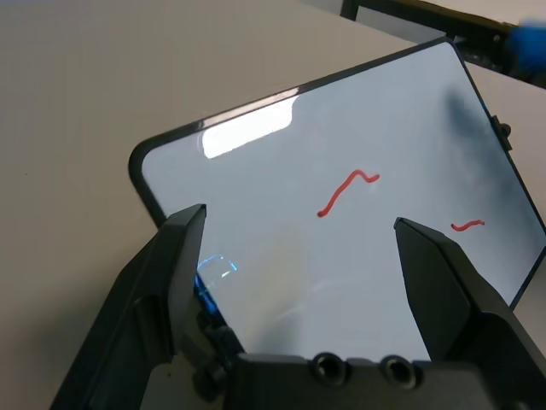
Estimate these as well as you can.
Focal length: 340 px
**What is the depth value of the point at [120, 318]? Roughly is fine. Don't use digits.**
three inches

**What is the depth value of the point at [136, 389]? Roughly is fine. Don't use digits.**
three inches

**What is the depth value of the point at [480, 311]? Roughly is fine. Don't use digits.**
three inches

**What is the depth value of the point at [121, 305]? Roughly is fine. Don't use digits.**
three inches

**What is the depth value of the point at [455, 347]? Roughly is fine. Don't use digits.**
three inches

